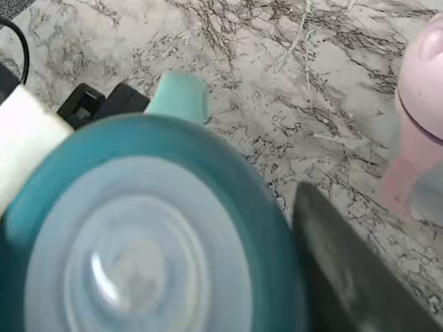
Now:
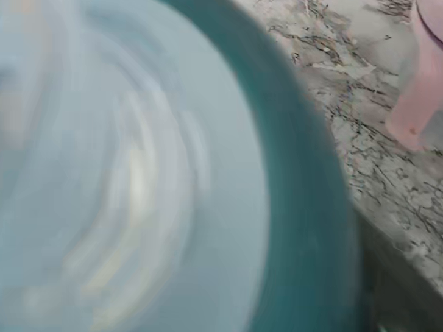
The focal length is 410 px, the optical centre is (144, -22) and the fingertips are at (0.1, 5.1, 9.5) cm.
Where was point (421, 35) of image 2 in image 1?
[402, 117]
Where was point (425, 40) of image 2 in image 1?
[405, 121]
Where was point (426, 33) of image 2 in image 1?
[406, 116]
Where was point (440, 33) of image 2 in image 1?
[417, 117]
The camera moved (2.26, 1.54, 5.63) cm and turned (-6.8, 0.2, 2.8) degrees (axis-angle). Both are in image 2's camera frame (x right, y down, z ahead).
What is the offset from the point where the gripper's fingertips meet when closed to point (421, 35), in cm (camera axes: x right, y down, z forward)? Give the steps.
Match in image 1: (402, 117)
Lens distortion: small, but non-square pixels can throw off triangulation
Depth ≈ 21.5 cm
Right of the camera ≈ 14.6 cm
Down from the camera ≈ 2.8 cm
Offset = (right, down, depth) - fingertips = (14.6, 2.8, 21.5) - (0.1, 5.1, 9.5) = (14.5, -2.3, 12.0) cm
Between the fingers? no
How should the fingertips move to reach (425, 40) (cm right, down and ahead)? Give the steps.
Match in image 1: (405, 121)
Lens distortion: small
Without the rotation = (405, 121) rotated by (6.8, -0.2, -2.8) degrees = (400, 56)
Shift in x = 400 - 425 = -25 px
Pixels from centre = 400 - 144 = 256 px
Depth = (focal length * move right - pixels from centre * move ahead) / shift = (410 * 2.26 - 256 * 5.63) / (-25) = (926.6 - 1441.28) / (-25) = -514.68 / (-25) = 20.6 cm
Right of the camera ≈ 14.2 cm
Down from the camera ≈ 2.9 cm
Offset = (right, down, depth) - fingertips = (14.2, 2.9, 20.6) - (0.1, 5.1, 9.5) = (14.1, -2.2, 11.1) cm
Between the fingers? no
